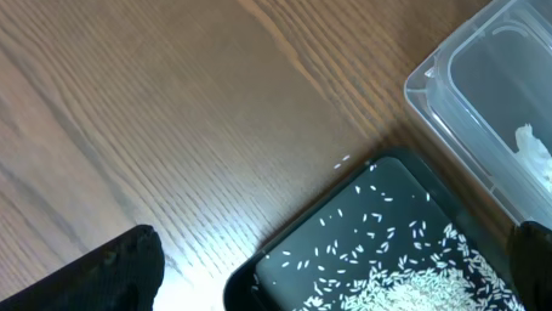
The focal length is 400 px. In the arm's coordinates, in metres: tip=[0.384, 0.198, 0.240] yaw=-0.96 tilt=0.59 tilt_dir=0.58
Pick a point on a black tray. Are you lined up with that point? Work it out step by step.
Black tray: at (393, 188)
Going straight down, the gripper lands at: (324, 180)
Offset right in the image ≈ 0.059 m
Offset up in the image ≈ -0.007 m
Image right, in the arm's axes = (cos(yaw), sin(yaw)) = (cos(-0.96), sin(-0.96)) = (0.574, -0.819)
Image up, in the arm's axes = (-sin(yaw), cos(yaw)) = (0.819, 0.574)
Move = offset right × image right + offset up × image up = 0.059 × (0.574, -0.819) + (-0.007) × (0.819, 0.574) = (0.028, -0.052) m
Target = tip + move = (0.384, 0.198) + (0.028, -0.052) = (0.412, 0.146) m
Distance to move = √(0.028² + (-0.052)²) = 0.059 m
Lined up (within 0.02 m)? 0.059 ≥ 0.02, so no
